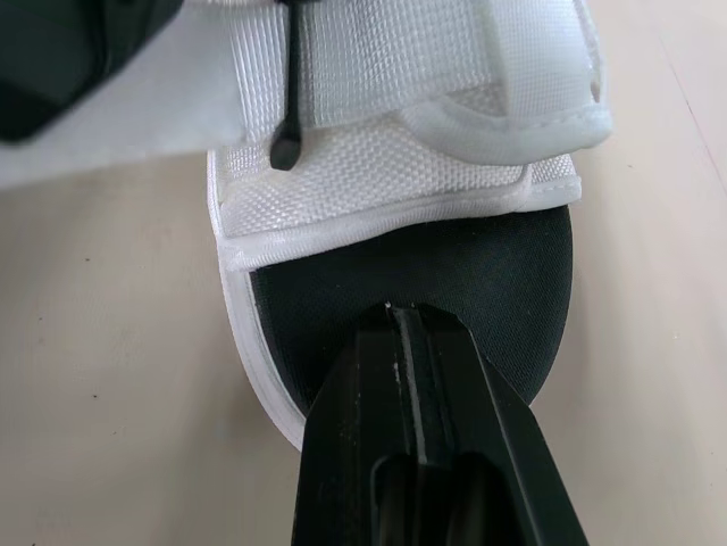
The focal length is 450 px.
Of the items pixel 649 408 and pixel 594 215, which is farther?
pixel 594 215

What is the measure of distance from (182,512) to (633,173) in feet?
0.634

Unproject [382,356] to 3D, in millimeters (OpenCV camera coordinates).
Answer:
(3, 13, 67)

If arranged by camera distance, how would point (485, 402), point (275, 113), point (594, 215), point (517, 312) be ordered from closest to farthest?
1. point (485, 402)
2. point (275, 113)
3. point (517, 312)
4. point (594, 215)

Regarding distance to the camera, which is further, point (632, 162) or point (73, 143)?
point (632, 162)

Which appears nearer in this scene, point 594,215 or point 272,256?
point 272,256

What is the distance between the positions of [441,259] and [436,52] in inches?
1.87

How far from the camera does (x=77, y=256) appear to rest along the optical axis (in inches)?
3.82

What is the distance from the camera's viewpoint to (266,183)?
0.088 meters

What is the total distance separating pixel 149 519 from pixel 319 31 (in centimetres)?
9.5

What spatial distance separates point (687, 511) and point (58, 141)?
179 millimetres

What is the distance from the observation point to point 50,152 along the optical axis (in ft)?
0.299

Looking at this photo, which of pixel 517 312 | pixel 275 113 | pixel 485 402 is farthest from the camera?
pixel 517 312

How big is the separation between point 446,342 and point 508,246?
5.5cm

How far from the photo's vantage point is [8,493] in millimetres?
78

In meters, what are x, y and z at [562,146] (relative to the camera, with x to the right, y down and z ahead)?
(0.039, -0.025, 0.085)

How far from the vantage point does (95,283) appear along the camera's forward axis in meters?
0.096

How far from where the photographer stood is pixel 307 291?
0.098 m

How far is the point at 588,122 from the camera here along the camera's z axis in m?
0.084

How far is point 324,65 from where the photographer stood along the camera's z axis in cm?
7.8

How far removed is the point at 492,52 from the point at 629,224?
0.117 m

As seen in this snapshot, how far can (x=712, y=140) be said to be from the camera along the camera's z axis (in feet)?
0.699

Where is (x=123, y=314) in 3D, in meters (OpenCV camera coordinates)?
(-0.052, 0.009, 0.095)
